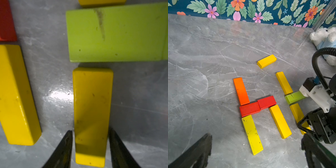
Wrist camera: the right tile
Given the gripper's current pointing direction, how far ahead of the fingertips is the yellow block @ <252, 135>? 4.1 in in the pointing direction.
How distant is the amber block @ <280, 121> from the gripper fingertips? 8.3 in away.
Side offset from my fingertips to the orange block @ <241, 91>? 2.2 in left.
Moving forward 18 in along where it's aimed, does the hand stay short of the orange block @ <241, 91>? No.
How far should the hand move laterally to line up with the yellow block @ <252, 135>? 0.7 in left, more or less.
